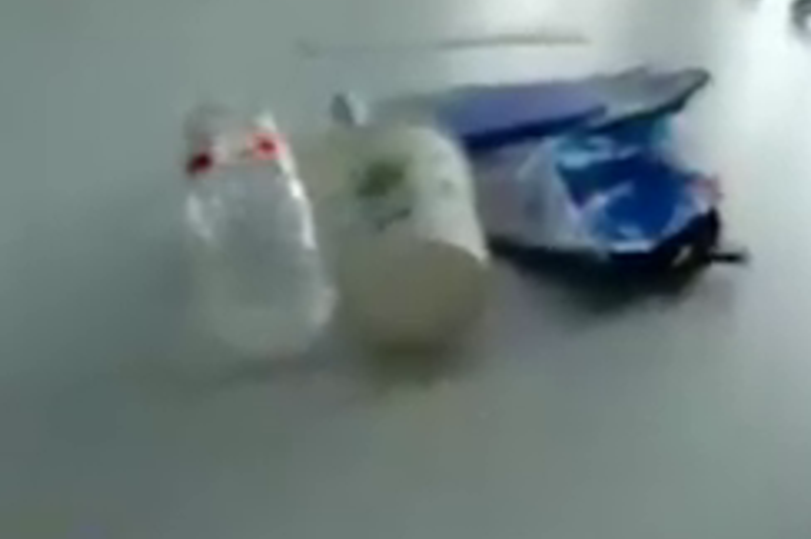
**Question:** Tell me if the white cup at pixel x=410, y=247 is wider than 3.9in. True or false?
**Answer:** False

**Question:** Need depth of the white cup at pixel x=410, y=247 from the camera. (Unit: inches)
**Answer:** 10.0

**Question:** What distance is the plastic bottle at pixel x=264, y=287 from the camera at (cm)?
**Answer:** 26.1

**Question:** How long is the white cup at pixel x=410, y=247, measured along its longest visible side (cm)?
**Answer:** 9.5

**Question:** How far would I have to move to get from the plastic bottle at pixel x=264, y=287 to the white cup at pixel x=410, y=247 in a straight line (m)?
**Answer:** 0.059

